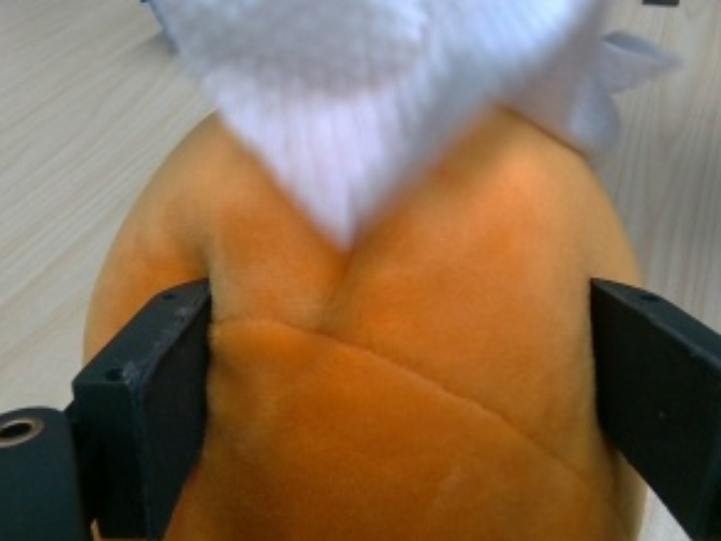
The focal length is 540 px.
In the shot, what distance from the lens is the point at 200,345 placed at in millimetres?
80

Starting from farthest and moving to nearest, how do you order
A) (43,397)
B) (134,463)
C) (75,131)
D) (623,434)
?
(75,131) → (43,397) → (623,434) → (134,463)

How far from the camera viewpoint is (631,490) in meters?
0.089

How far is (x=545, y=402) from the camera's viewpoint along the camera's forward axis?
8.0 cm

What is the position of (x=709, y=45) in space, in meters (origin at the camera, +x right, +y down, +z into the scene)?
(0.198, -0.128, 0.304)

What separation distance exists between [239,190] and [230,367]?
0.031m

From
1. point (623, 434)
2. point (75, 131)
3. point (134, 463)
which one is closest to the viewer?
point (134, 463)

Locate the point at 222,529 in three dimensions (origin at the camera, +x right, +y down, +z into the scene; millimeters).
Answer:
(-21, 39, 80)

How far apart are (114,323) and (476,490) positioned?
6.8 cm

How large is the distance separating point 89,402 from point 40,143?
281 mm

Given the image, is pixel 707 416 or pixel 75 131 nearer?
pixel 707 416

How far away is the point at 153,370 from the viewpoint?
0.064m

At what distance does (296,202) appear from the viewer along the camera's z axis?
0.100m

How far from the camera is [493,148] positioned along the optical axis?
0.105m

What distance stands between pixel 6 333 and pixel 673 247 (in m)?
0.253

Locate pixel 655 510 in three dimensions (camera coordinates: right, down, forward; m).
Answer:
(0.077, 0.063, 0.139)

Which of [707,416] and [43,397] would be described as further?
[43,397]

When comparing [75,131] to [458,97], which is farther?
[75,131]

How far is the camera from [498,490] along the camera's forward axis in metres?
0.076

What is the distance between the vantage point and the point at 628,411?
82 millimetres

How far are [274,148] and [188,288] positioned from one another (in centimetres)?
3.2

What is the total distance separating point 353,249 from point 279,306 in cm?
2.1

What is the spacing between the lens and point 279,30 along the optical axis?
99 millimetres
